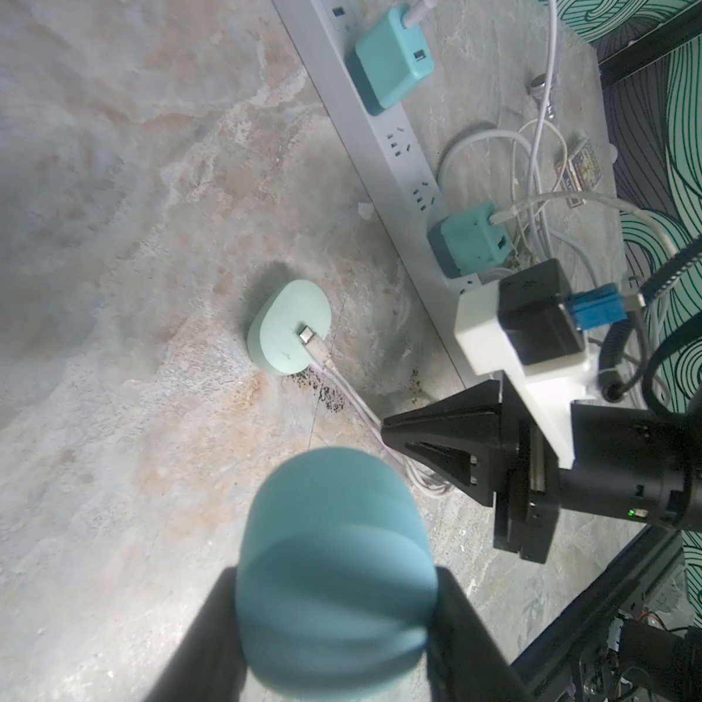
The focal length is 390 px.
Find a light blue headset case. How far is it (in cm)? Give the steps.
Position in the image: (336, 548)
Opposite edges: (238, 562), (438, 587)
Size in the image = sqrt((438 - 238)**2 + (587 - 562)**2) = 202 px
Real size ~ 3.9 cm
Distance = focal length * real size / size in the image = 390 * 3.9 / 202 = 7.5 cm
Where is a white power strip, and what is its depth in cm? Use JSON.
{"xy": [388, 153], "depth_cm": 29.0}
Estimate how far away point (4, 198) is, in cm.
18.4
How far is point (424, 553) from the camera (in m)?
0.076
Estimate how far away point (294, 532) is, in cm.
7.2
